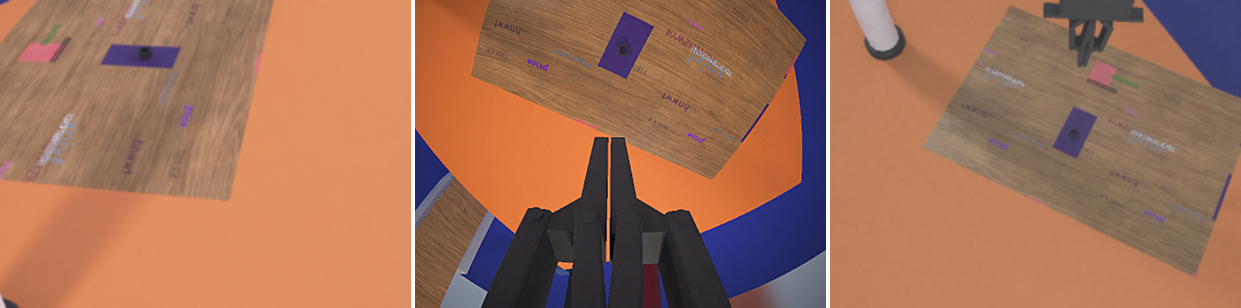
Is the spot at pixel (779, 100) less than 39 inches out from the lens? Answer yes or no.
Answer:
yes
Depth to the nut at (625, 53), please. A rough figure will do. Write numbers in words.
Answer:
fourteen inches
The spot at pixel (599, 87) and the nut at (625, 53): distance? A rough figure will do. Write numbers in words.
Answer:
three inches
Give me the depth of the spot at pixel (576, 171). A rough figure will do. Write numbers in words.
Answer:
twenty inches
